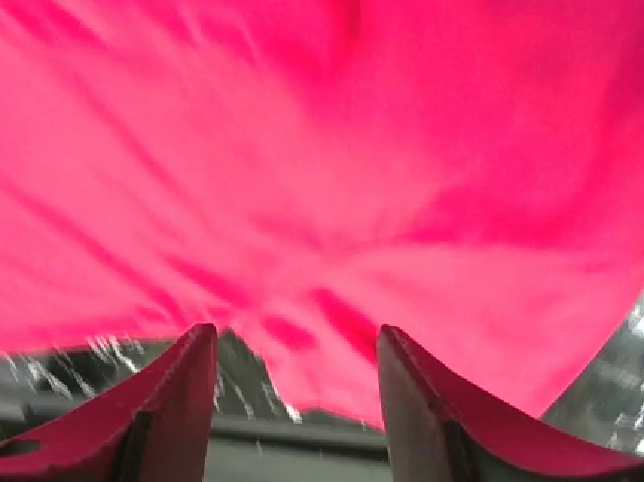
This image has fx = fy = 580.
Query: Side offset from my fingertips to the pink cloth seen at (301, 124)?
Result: 0.002 m to the right.
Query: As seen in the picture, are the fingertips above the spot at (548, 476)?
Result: Yes.
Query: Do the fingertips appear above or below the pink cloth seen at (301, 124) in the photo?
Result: Below.
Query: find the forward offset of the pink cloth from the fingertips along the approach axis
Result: ~0.087 m.
